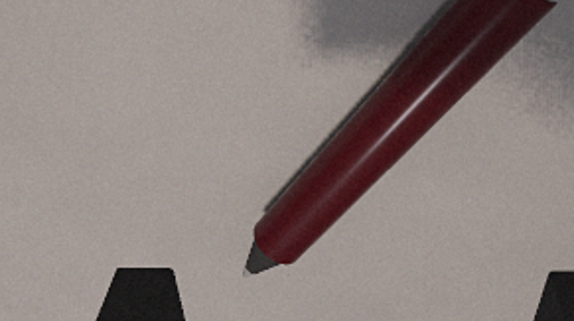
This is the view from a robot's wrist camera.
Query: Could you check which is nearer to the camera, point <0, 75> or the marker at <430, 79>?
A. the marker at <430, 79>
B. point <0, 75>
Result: A
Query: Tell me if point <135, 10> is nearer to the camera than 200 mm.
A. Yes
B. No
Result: A
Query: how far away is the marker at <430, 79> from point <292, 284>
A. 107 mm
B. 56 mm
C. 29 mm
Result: A
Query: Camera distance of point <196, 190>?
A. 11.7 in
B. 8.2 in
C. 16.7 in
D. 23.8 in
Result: B
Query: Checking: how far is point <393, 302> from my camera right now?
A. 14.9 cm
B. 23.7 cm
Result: B
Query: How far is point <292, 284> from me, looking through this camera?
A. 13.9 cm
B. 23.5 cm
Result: B
